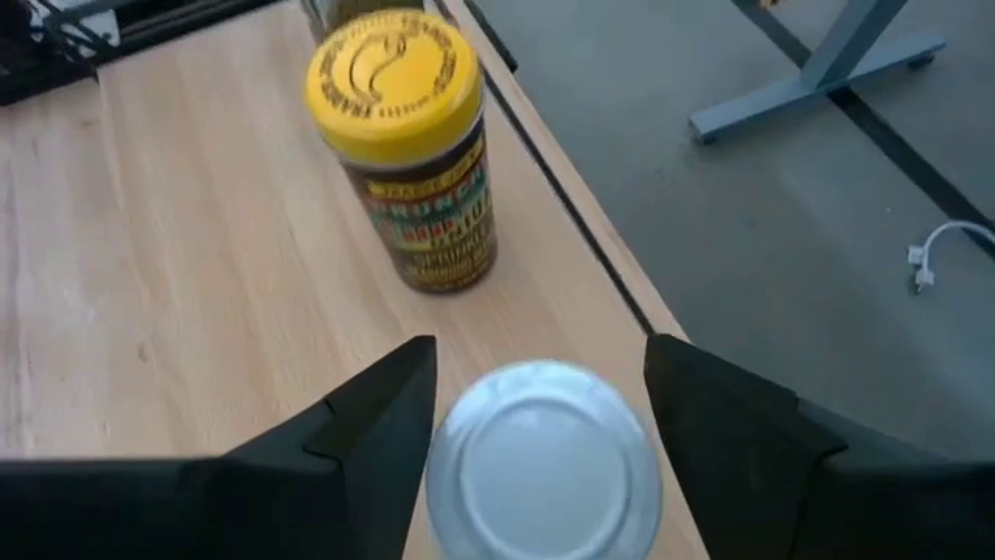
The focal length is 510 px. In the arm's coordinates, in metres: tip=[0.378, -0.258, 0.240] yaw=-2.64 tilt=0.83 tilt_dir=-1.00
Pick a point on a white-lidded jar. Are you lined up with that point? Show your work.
White-lidded jar: pixel (535, 458)
Where the gripper would land if lowered straight down: (538, 439)
Offset right in the picture ≈ -0.002 m
Offset up in the picture ≈ -0.022 m
Picture right, in the arm's axes = (cos(yaw), sin(yaw)) = (cos(-2.64), sin(-2.64)) = (-0.877, -0.481)
Picture up, in the arm's axes = (-sin(yaw), cos(yaw)) = (0.481, -0.877)
Move = offset right * picture right + offset up * picture up = -0.002 * (-0.877, -0.481) + (-0.022) * (0.481, -0.877) = (-0.009, 0.020) m
Goal = tip + move = (0.378, -0.258) + (-0.009, 0.020) = (0.369, -0.238) m
Length of the move = sqrt((-0.009)^2 + 0.020^2) = 0.022 m
Lined up (within 0.02 m)? 0.022 >= 0.02, so no
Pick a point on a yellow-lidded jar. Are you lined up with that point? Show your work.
Yellow-lidded jar: pixel (408, 148)
Where the gripper would land if lowered straight down: (538, 439)
Offset right in the picture ≈ -0.033 m
Offset up in the picture ≈ 0.058 m
Picture right, in the arm's axes = (cos(yaw), sin(yaw)) = (cos(-2.64), sin(-2.64)) = (-0.877, -0.481)
Picture up, in the arm's axes = (-sin(yaw), cos(yaw)) = (0.481, -0.877)
Move = offset right * picture right + offset up * picture up = -0.033 * (-0.877, -0.481) + 0.058 * (0.481, -0.877) = (0.057, -0.035) m
Goal = tip + move = (0.378, -0.258) + (0.057, -0.035) = (0.435, -0.293) m
Length of the move = sqrt(0.057^2 + (-0.035)^2) = 0.067 m
Lined up (within 0.02 m)? 0.067 >= 0.02, so no
